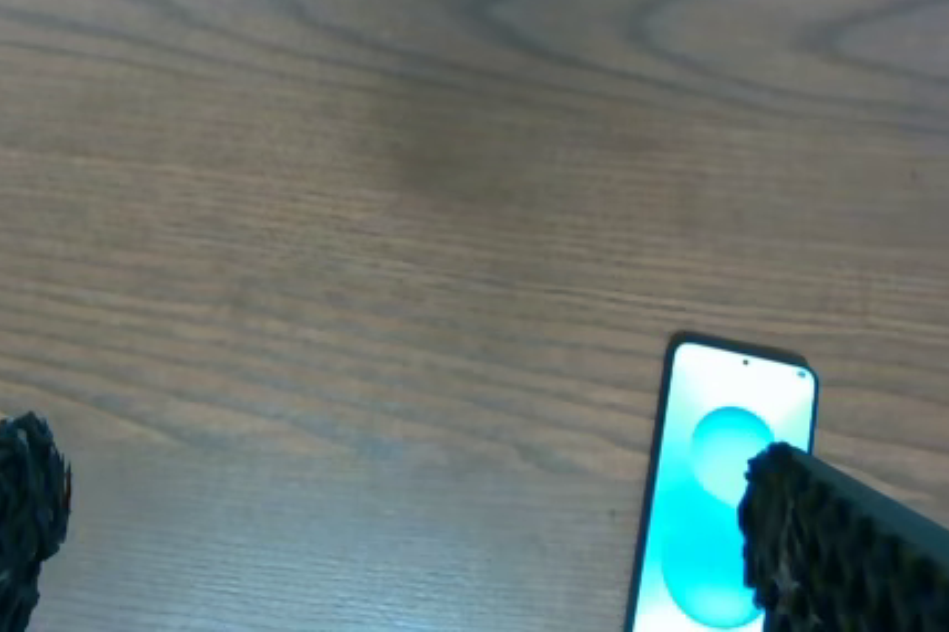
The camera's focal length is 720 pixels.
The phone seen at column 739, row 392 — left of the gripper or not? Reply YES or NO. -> NO
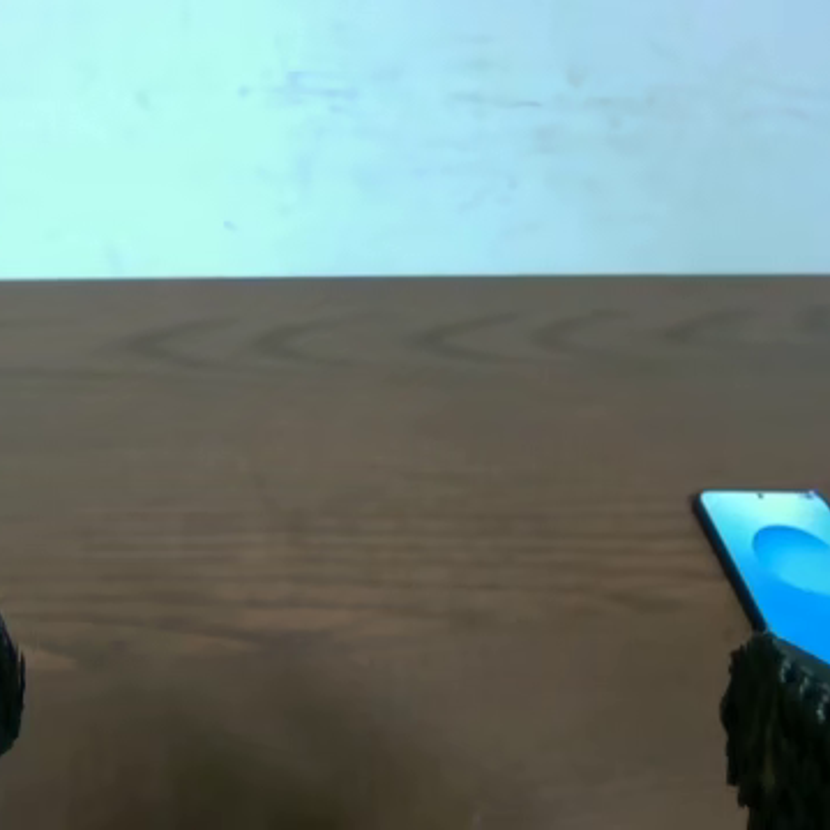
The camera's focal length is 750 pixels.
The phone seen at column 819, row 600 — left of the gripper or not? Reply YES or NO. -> NO
